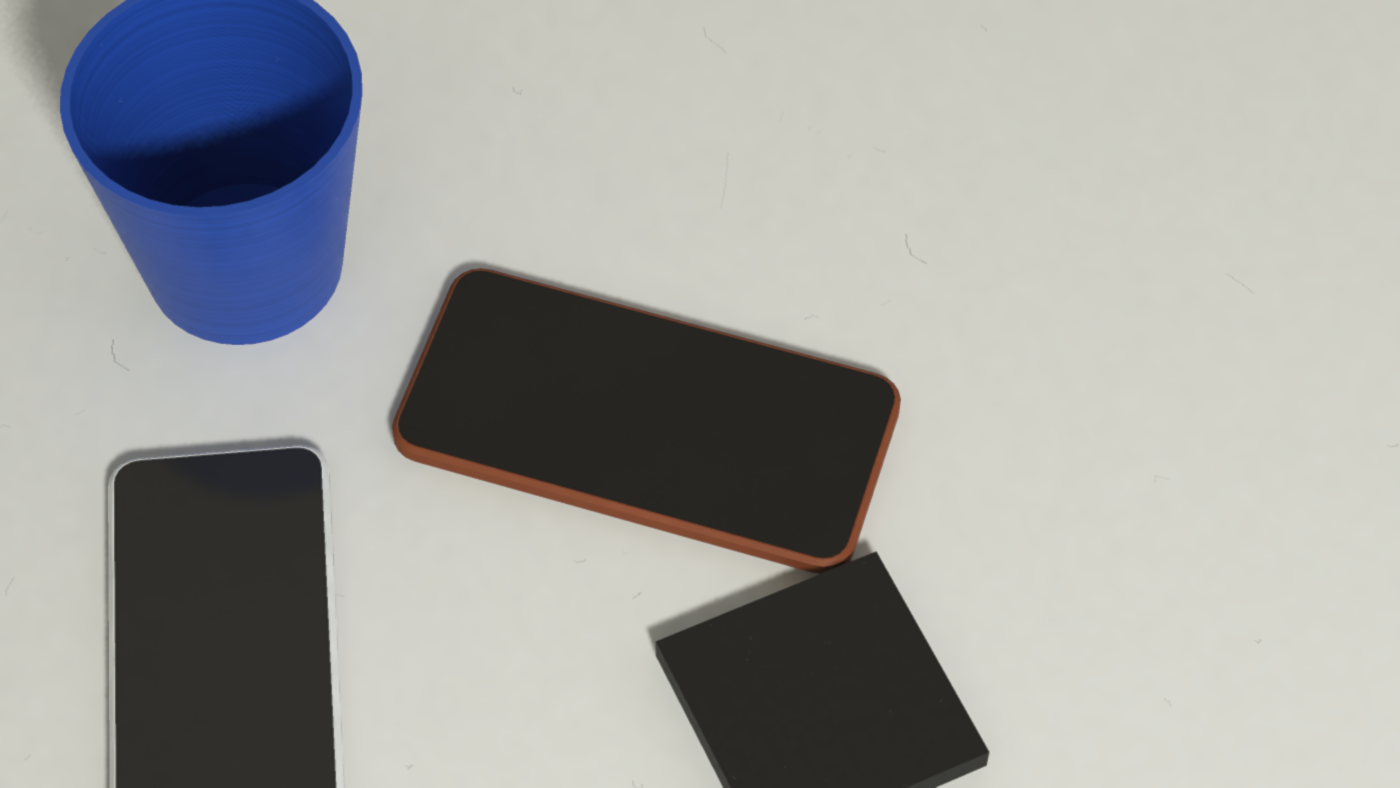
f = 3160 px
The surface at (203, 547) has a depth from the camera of 96.6 cm.
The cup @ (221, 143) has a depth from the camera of 102.7 cm.
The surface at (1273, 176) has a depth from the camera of 105.4 cm.
